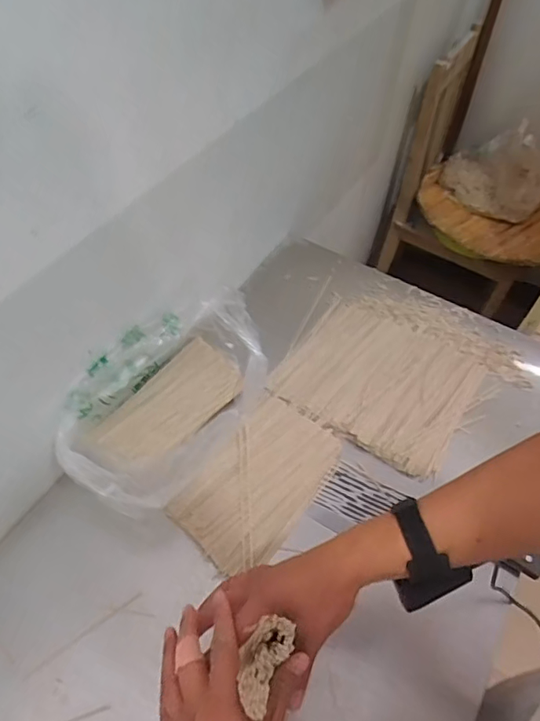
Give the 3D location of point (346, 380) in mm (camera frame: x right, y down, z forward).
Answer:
(126, 33, 838)

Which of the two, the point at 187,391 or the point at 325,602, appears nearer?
the point at 325,602

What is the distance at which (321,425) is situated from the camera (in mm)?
786

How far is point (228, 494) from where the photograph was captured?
70.3cm

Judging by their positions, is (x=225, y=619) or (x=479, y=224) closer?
(x=225, y=619)

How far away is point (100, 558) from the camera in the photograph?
729 mm

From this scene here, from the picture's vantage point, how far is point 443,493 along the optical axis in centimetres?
44.7

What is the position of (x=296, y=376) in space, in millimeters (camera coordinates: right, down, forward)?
(44, 27, 848)

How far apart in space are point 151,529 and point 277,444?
8.93 inches

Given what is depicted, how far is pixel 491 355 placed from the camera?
0.891 metres

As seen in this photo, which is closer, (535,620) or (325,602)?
(325,602)

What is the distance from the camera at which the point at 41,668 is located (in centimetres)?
58.8

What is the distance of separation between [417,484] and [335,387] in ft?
0.641

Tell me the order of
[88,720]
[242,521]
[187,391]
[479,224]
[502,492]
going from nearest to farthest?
[502,492]
[88,720]
[242,521]
[187,391]
[479,224]

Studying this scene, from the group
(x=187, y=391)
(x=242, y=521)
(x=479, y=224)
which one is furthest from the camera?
(x=479, y=224)

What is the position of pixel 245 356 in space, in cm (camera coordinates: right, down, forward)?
(-4.1, -0.7, 84.0)

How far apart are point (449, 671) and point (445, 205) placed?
1.247 meters

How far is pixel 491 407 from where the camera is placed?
0.832m

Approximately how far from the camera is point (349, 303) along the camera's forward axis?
3.126 ft

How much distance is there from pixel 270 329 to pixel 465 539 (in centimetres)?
66.1

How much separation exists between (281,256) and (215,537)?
54.6 cm

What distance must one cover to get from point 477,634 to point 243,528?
377mm

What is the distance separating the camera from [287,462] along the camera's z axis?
74.8 centimetres
